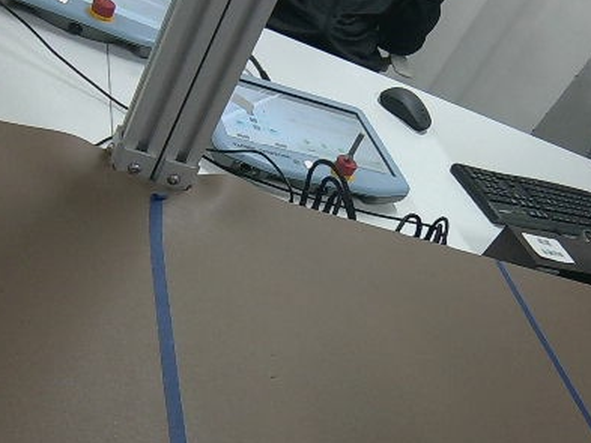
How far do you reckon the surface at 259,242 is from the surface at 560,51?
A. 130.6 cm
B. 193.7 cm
B
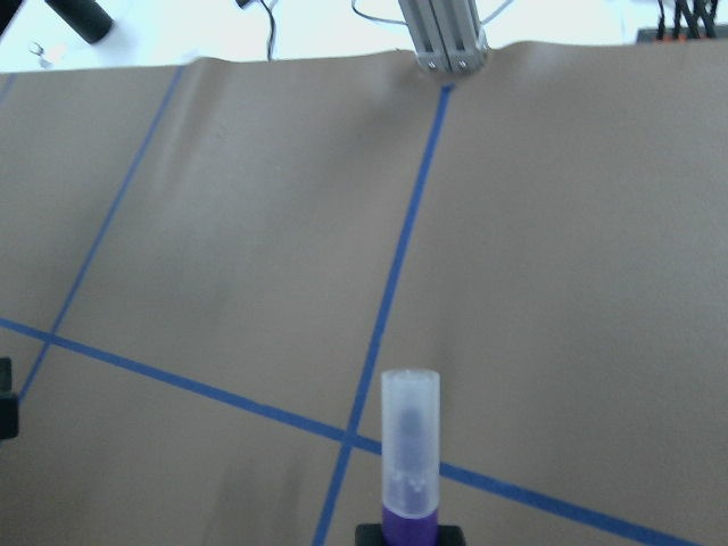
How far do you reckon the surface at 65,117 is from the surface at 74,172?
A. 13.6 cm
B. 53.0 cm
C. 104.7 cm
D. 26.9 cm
A
